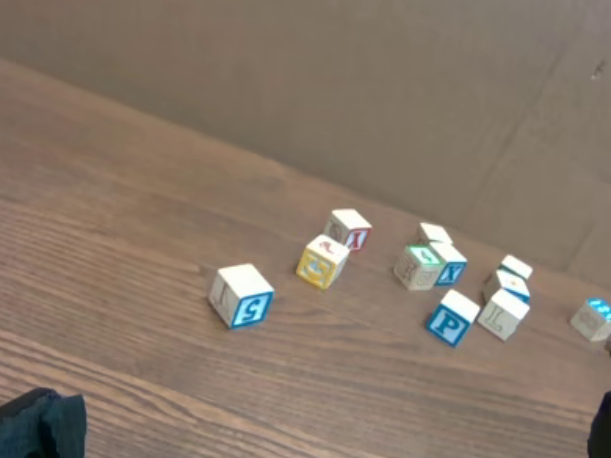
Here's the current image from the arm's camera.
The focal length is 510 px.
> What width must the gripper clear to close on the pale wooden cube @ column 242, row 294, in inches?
Just about 1.5 inches.
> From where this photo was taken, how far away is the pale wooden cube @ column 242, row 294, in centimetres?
Its depth is about 34.2 centimetres.
